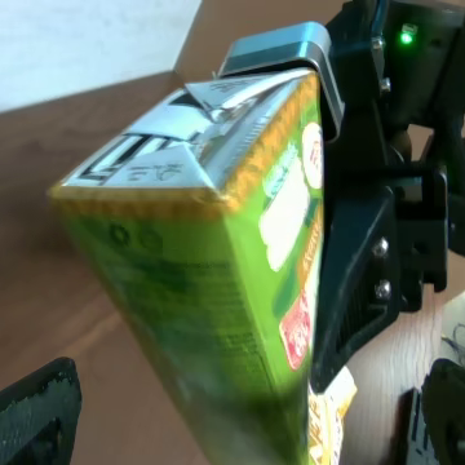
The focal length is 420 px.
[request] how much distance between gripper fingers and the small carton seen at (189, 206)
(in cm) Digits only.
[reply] 5.2
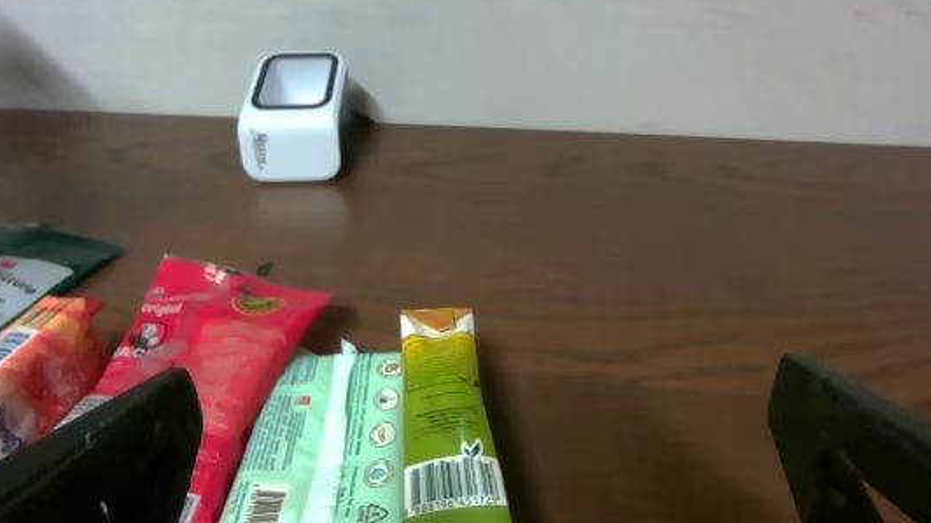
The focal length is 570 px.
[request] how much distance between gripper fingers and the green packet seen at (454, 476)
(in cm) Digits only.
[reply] 12.2
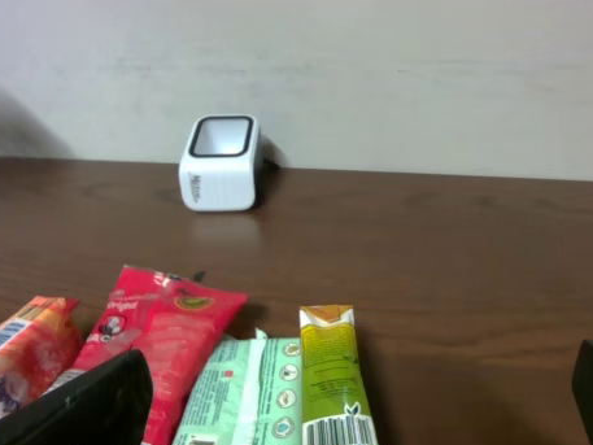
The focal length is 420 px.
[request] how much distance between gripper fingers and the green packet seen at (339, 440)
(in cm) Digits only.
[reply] 12.0
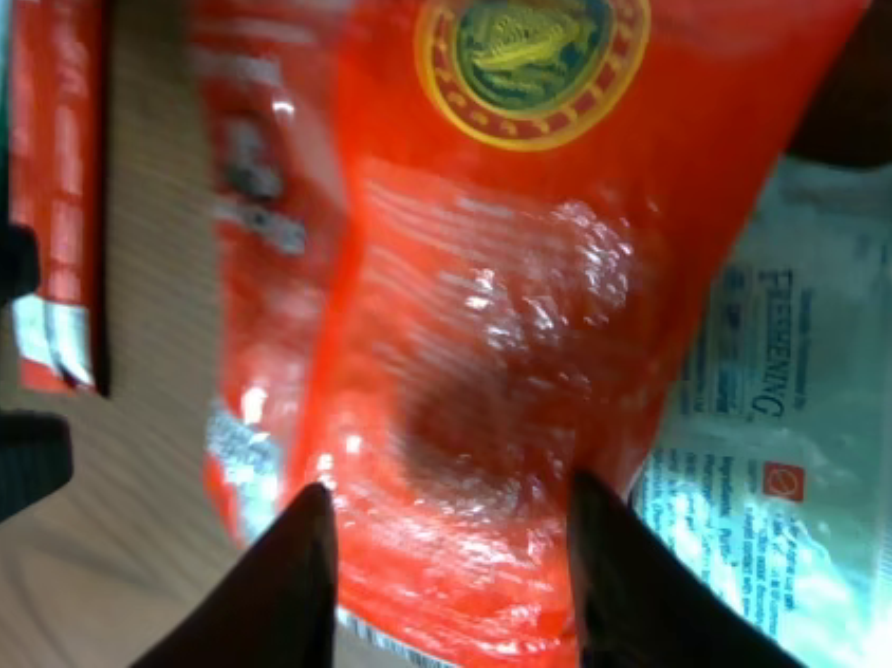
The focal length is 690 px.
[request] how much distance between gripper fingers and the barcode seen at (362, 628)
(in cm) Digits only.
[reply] 4.3
